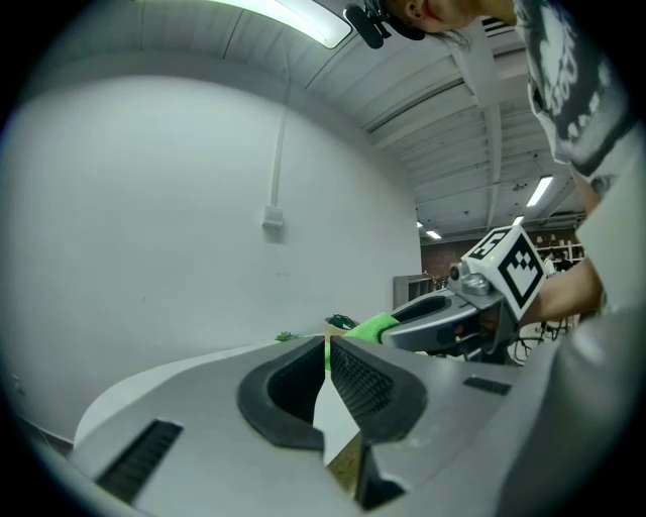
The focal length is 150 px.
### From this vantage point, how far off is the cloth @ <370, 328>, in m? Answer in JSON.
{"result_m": 0.157}

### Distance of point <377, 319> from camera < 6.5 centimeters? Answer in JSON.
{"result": false}

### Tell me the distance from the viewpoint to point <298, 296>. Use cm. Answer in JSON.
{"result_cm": 75.3}

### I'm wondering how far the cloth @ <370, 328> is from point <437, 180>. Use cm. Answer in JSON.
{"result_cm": 294.5}

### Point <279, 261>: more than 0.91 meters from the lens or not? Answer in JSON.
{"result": false}

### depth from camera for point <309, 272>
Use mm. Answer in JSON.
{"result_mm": 804}

